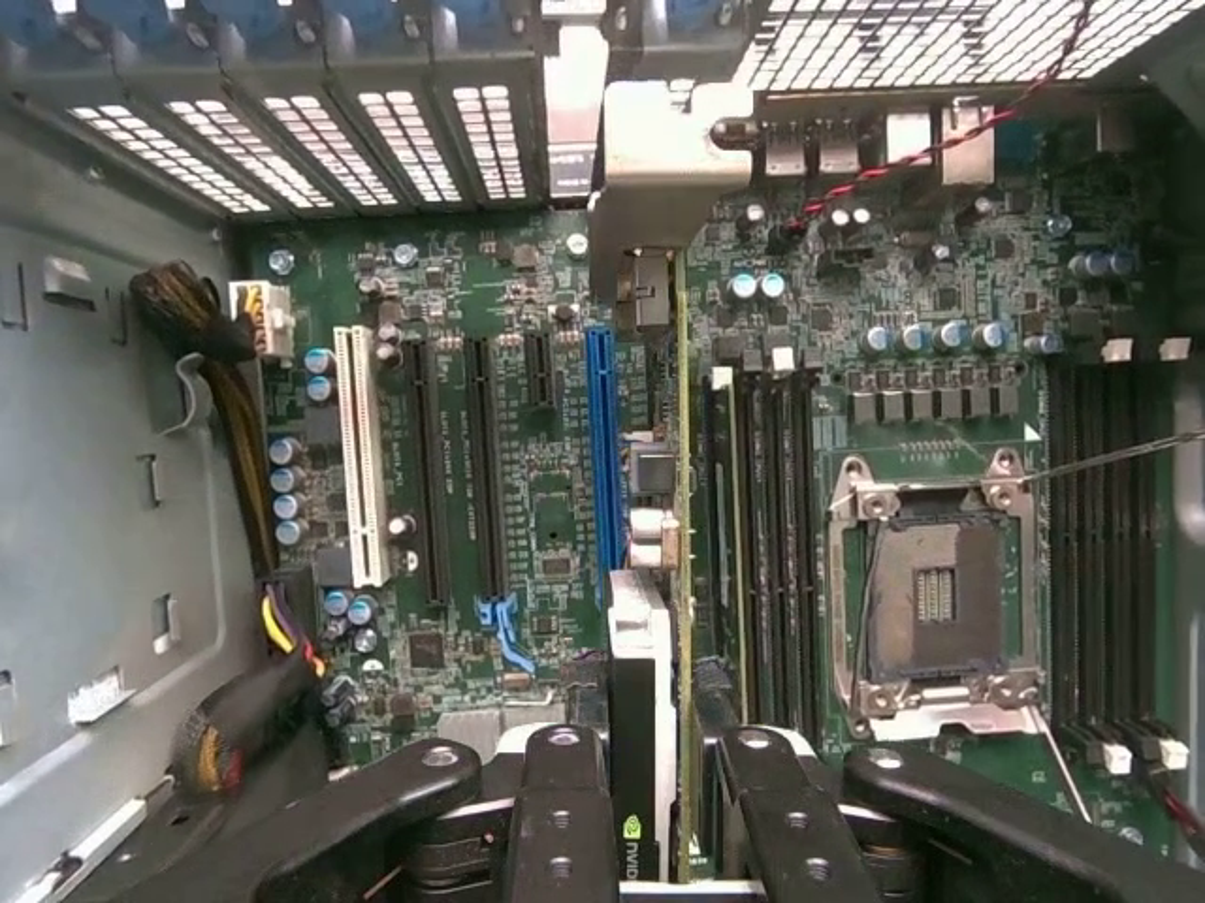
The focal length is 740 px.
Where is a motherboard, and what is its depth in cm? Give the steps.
Location: (897, 362)
Endpoints: (276, 509), (1166, 489)
Size in pixels = sqrt((1166 - 276)**2 + (509 - 489)**2) = 890 px
True size ~ 31.7 cm
Depth = focal length * true size / size in pixels = 740 * 31.7 / 890 = 26.4 cm
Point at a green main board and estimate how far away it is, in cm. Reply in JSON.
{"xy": [509, 281], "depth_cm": 25.4}
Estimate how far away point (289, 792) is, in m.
0.21
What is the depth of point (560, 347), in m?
0.26
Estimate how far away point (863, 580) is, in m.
0.26
